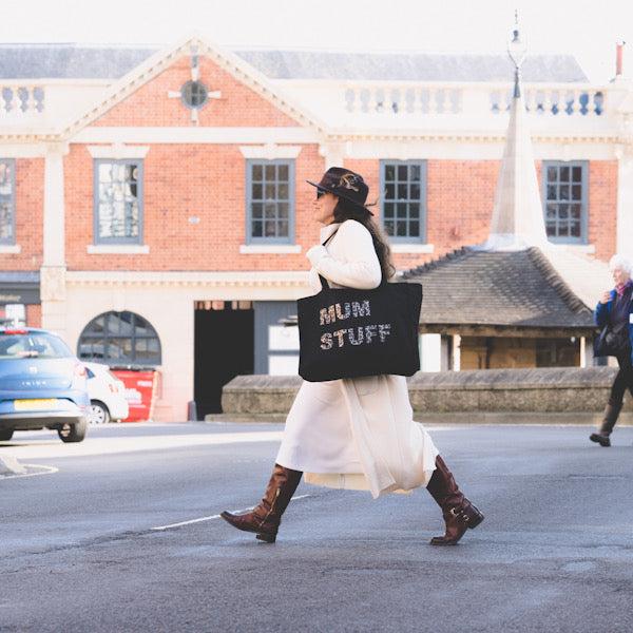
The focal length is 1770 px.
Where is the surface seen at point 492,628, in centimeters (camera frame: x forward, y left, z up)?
(594, -59, -104)

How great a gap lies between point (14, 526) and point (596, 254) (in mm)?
32467

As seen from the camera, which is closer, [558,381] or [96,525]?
[96,525]

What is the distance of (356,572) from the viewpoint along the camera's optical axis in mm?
7285

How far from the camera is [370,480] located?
7926 millimetres

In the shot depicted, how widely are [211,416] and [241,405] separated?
1.82 metres

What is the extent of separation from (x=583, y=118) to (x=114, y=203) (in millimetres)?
11184

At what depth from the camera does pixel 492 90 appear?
41938 millimetres

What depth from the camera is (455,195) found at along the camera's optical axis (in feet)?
136

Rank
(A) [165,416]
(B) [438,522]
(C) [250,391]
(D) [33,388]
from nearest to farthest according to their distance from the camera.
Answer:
(B) [438,522], (D) [33,388], (C) [250,391], (A) [165,416]

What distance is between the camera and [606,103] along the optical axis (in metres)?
41.9

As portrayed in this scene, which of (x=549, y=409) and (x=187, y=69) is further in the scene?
(x=187, y=69)

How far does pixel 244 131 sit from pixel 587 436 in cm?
2269

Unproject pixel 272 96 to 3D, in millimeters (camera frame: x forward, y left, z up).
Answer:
(40688, 1005, 5051)

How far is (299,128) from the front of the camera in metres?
40.9

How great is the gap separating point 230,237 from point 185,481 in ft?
92.0

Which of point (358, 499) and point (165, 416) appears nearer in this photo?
point (358, 499)

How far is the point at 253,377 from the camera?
3005 cm

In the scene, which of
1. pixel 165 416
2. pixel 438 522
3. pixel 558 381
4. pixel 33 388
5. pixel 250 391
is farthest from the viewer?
pixel 165 416

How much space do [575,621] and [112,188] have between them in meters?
35.7

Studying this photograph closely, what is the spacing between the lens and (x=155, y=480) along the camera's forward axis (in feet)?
44.3

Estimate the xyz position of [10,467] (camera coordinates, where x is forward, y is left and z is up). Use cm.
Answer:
(1480, 256, -126)

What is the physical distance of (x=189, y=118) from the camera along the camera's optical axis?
40875mm
